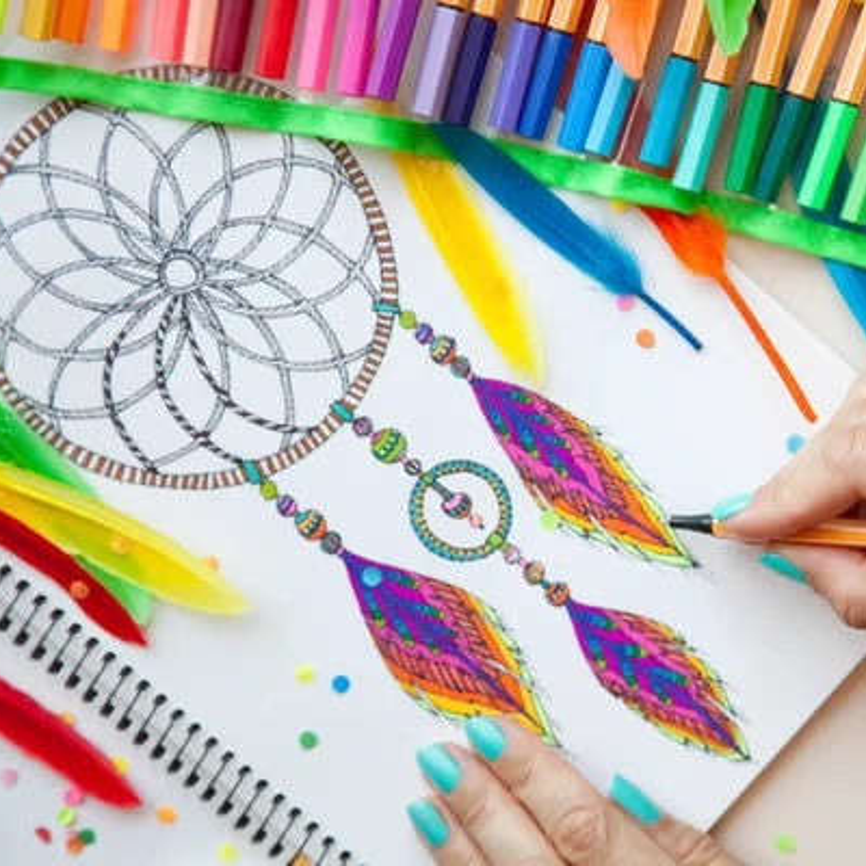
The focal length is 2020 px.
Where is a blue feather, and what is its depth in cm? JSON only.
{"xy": [553, 219], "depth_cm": 64.4}
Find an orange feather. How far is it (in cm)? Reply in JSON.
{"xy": [711, 265], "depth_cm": 64.5}
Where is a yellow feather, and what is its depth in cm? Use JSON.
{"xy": [473, 258], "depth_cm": 64.8}
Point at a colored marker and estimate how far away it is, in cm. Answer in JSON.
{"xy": [704, 122], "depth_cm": 63.3}
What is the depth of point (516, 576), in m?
0.650
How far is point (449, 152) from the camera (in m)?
0.644
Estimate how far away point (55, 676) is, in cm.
64.5
